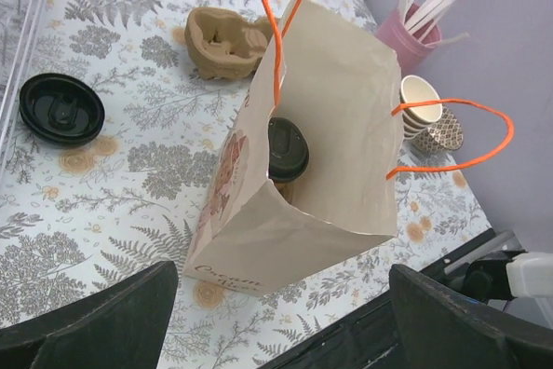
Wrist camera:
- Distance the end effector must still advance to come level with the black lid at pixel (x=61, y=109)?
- 319 millimetres
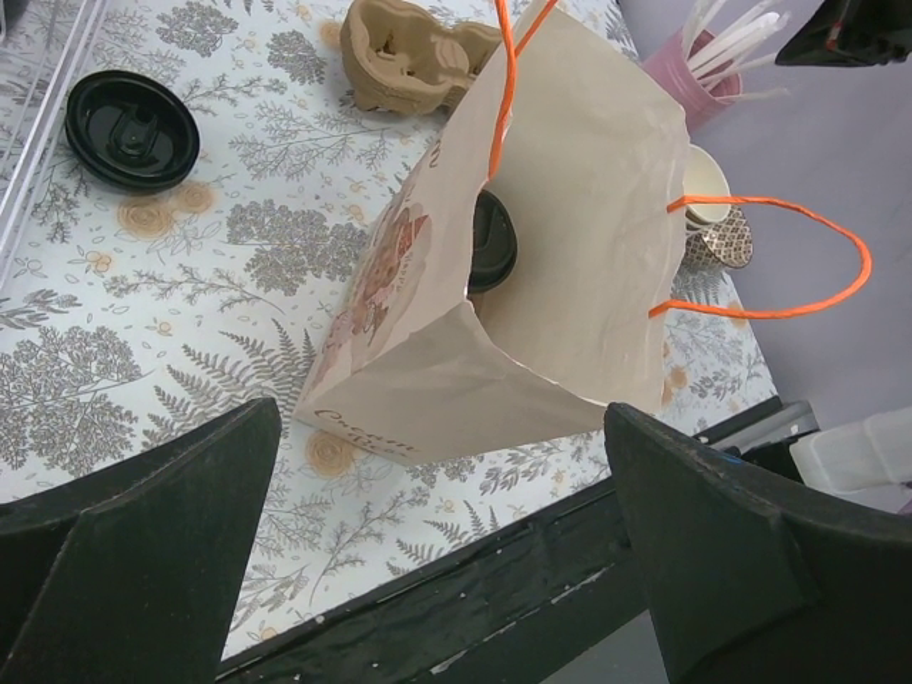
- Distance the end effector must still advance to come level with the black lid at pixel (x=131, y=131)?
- 320 millimetres
